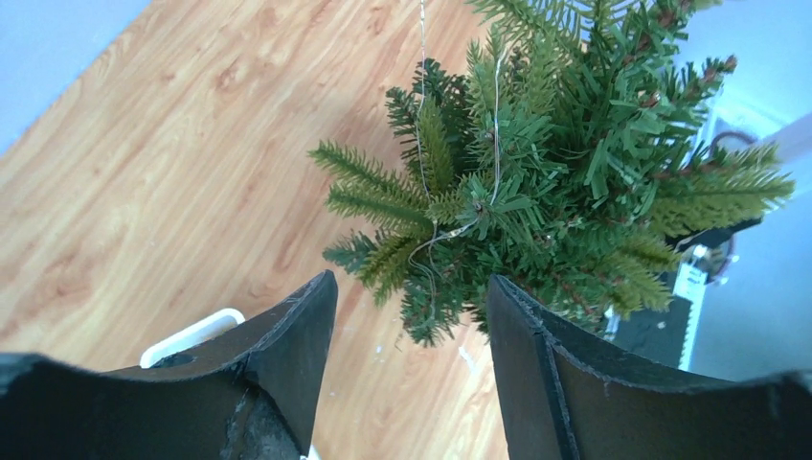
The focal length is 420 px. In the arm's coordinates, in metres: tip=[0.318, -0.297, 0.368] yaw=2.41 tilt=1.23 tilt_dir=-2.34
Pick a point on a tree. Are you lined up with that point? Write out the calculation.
Tree: at (559, 172)
Going straight down, the gripper lands at: (375, 348)
Gap right in the picture ≈ 0.061 m
Gap up in the picture ≈ 0.046 m
Picture right, in the arm's axes = (cos(yaw), sin(yaw)) = (cos(2.41), sin(2.41)) = (-0.744, 0.668)
Picture up, in the arm's axes = (-sin(yaw), cos(yaw)) = (-0.668, -0.744)
Move = gap right × picture right + gap up × picture up = 0.061 × (-0.744, 0.668) + 0.046 × (-0.668, -0.744) = (-0.076, 0.007) m
Target = tip + move = (0.318, -0.297) + (-0.076, 0.007) = (0.242, -0.290) m
Distance to move = √((-0.076)² + 0.007²) = 0.076 m
Lined up (within 0.02 m)? 0.076 ≥ 0.02, so no
